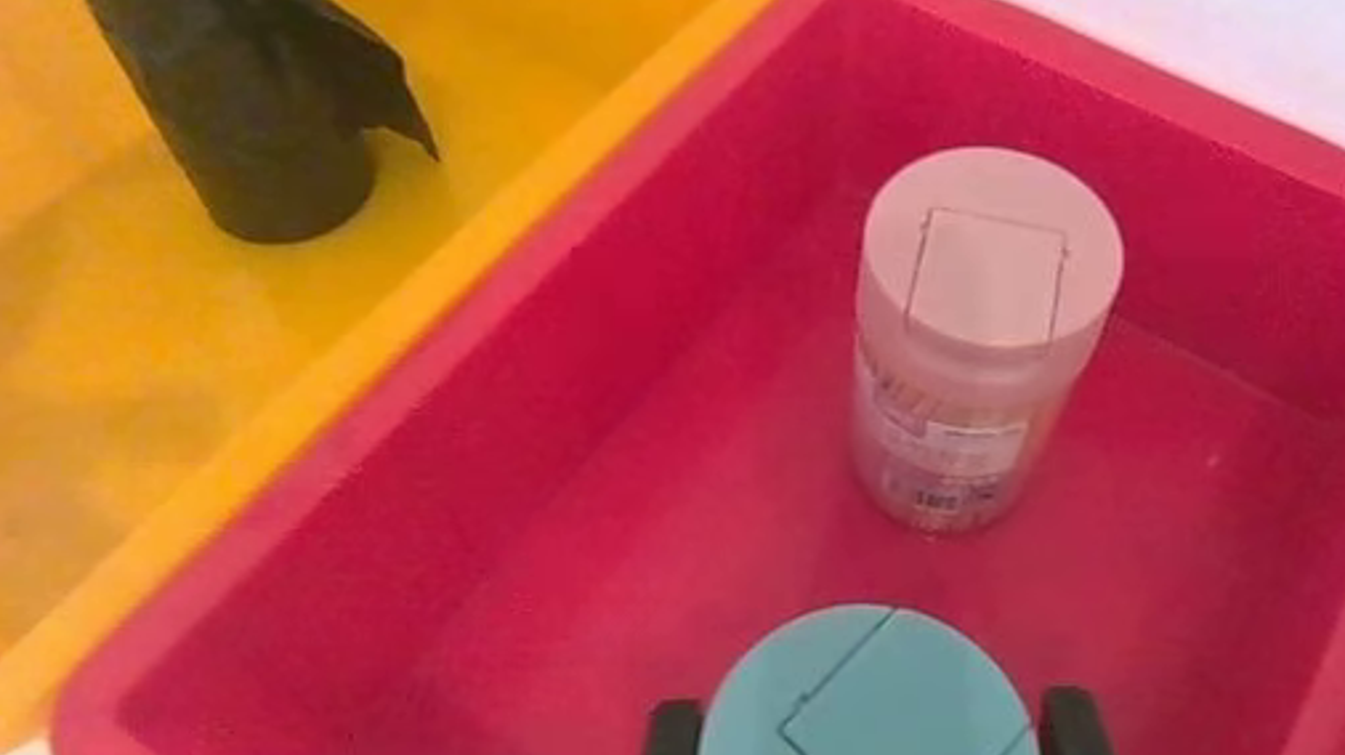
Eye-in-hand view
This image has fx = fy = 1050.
In this image, the depth of the pink jar is roughly 19.1 cm.
Measured end to end, the pink jar is approximately 8.7 cm.
Measured across, the pink jar comes to 4.4 cm.
